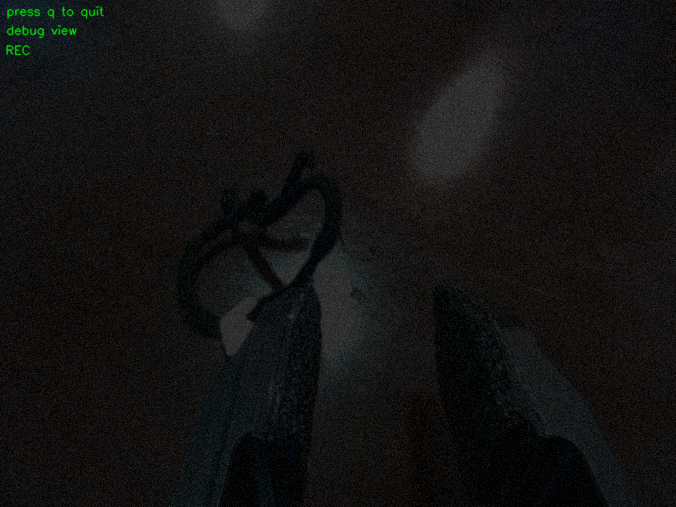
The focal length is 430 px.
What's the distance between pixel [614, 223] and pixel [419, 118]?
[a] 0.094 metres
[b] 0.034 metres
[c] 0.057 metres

a

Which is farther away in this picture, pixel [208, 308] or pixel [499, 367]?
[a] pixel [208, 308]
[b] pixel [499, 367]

a

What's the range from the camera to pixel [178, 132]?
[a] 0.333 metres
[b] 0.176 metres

b

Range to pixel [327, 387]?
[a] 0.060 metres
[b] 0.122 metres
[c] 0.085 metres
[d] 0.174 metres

b

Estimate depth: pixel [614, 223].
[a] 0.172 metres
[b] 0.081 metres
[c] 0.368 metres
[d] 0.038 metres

a

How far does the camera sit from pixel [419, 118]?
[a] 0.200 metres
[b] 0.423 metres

a

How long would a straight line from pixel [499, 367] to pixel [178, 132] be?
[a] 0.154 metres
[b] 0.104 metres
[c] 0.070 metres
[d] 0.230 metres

a

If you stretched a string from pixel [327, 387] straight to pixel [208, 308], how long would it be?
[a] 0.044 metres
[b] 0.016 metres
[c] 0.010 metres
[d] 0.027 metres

a

